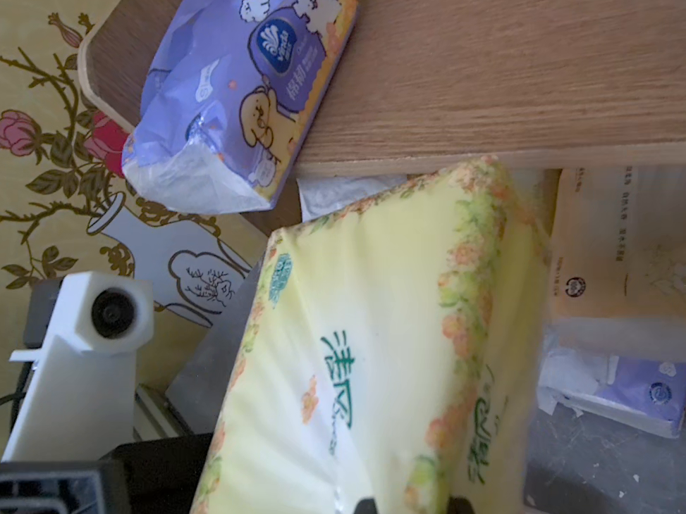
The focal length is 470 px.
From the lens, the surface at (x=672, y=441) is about 361 mm away.
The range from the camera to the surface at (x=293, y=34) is 247 mm.
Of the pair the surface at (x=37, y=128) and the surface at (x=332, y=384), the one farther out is the surface at (x=37, y=128).
